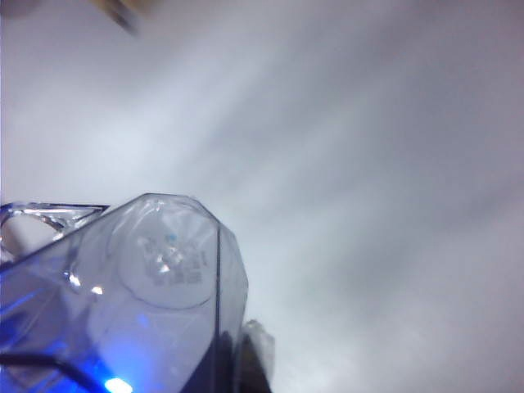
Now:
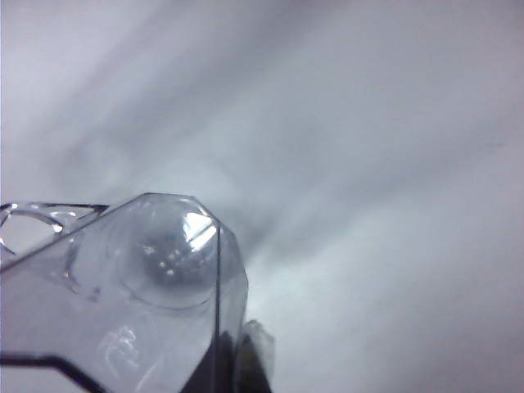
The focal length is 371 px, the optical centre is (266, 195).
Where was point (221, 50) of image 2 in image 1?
[306, 101]
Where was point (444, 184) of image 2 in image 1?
[497, 193]
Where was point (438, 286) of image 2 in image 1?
[501, 285]
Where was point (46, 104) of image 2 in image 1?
[188, 148]
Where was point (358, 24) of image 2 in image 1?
[411, 73]
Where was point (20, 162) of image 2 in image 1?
[169, 188]
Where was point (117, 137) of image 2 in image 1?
[233, 168]
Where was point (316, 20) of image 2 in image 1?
[377, 73]
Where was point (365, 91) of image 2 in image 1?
[420, 121]
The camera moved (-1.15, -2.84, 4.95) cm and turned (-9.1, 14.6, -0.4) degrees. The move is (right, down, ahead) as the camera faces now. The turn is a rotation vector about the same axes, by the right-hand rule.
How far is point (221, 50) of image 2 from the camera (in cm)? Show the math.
Same point in image 1: (306, 101)
Lens distortion: small
Without the rotation = (306, 101) rotated by (9.1, -14.6, 0.4) degrees = (211, 34)
Parallax in y = 34 - 50 = -16 px
Pixels from centre = 34 - 195 = -161 px
Depth = (focal length * move down - pixels from centre * move ahead) / parallax = (371 * (-2.84) - (-161) * 4.95) / (-16) = (-1053.64 - (-796.95)) / (-16) = -256.69 / (-16) = 16.0 cm
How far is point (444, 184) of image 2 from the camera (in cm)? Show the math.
Same point in image 1: (497, 193)
Lens distortion: small
Without the rotation = (497, 193) rotated by (9.1, -14.6, 0.4) degrees = (384, 138)
Parallax in x = 384 - 444 = -60 px
Pixels from centre = 384 - 266 = 118 px
Depth = (focal length * move right - pixels from centre * move ahead) / parallax = (371 * (-1.15) - 118 * 4.95) / (-60) = (-426.65 - 584.1) / (-60) = -1010.75 / (-60) = 16.8 cm
